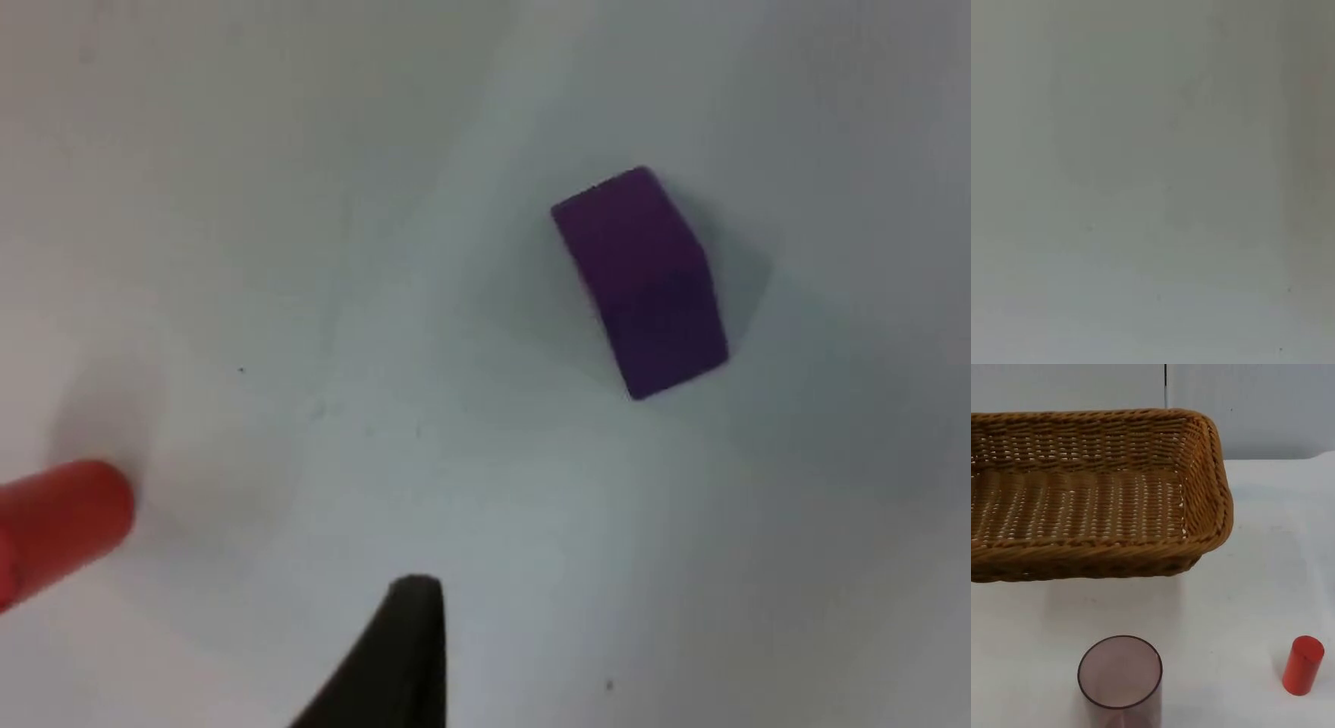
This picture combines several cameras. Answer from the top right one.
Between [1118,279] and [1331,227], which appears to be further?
[1331,227]

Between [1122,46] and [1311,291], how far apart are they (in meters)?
0.117

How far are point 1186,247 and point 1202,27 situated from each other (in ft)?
0.250

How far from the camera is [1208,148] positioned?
0.284 metres

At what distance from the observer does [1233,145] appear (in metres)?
0.288

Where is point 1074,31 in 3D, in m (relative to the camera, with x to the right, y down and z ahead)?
(-0.025, -0.049, 0.262)

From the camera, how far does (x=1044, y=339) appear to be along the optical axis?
264mm

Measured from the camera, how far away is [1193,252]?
28.4 cm

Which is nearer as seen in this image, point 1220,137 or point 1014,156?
point 1014,156

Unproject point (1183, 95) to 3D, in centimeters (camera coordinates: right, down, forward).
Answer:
(1.1, -3.0, 27.9)

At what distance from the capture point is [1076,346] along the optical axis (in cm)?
26.9

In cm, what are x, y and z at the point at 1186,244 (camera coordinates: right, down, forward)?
(1.2, 2.2, 28.3)

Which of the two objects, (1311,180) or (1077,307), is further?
(1311,180)

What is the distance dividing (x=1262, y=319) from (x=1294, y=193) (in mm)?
48

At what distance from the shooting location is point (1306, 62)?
29.7cm

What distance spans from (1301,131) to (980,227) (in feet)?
0.399

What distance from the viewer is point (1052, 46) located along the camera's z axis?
26.0cm

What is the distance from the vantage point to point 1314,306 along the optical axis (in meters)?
0.306

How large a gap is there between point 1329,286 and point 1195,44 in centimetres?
10.5

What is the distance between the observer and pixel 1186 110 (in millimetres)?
280

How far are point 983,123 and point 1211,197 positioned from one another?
84mm
